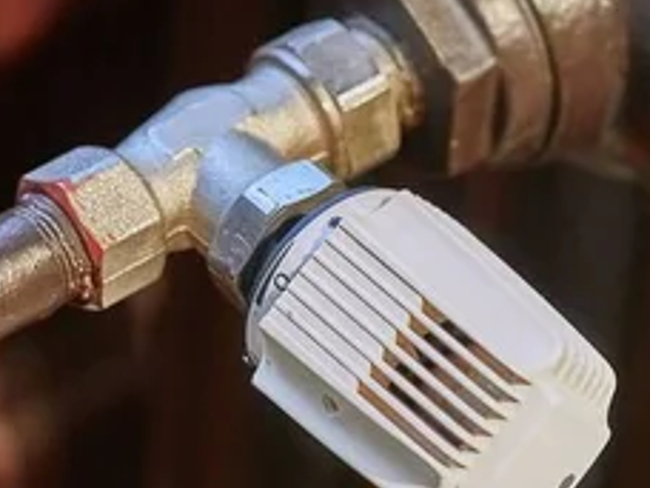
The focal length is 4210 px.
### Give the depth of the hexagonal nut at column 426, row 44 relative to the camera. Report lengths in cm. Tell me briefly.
Maybe 85.6 centimetres.

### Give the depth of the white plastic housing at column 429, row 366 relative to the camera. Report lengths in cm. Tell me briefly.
Maybe 76.8 centimetres.

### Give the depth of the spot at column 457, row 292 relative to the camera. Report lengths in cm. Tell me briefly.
Maybe 76.8 centimetres.

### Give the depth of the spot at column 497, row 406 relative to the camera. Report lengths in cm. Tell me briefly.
Maybe 76.0 centimetres.

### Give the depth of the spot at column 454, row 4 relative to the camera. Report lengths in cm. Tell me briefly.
Maybe 86.0 centimetres.

